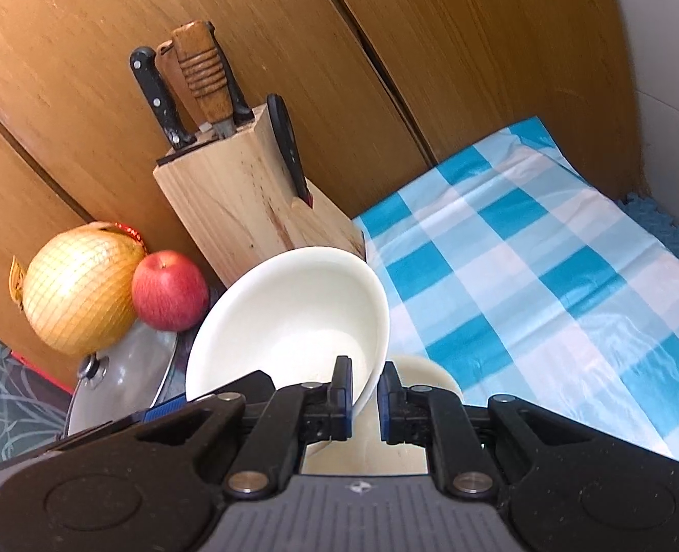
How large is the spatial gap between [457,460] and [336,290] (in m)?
0.12

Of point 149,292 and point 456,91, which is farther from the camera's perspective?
point 456,91

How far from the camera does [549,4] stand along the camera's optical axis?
32.2 cm

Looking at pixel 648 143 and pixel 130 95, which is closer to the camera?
pixel 130 95

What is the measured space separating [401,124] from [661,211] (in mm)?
523

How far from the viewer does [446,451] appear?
6.5 centimetres

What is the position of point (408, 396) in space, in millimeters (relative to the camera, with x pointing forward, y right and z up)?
(103, 19, -34)

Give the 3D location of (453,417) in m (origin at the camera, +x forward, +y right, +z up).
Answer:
(0.081, 0.026, -0.032)

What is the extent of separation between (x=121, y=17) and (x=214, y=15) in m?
0.10

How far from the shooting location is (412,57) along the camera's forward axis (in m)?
0.35

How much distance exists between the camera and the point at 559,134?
17.35 inches

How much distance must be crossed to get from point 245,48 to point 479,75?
260 millimetres

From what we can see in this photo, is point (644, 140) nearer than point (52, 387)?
Yes

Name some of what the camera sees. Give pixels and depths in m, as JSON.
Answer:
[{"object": "checked cloth", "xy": [562, 293], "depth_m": 0.260}]

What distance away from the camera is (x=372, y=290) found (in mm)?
155

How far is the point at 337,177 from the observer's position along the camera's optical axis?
0.44 metres

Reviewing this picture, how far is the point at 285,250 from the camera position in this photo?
377 millimetres

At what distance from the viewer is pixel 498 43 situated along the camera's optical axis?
0.35 meters
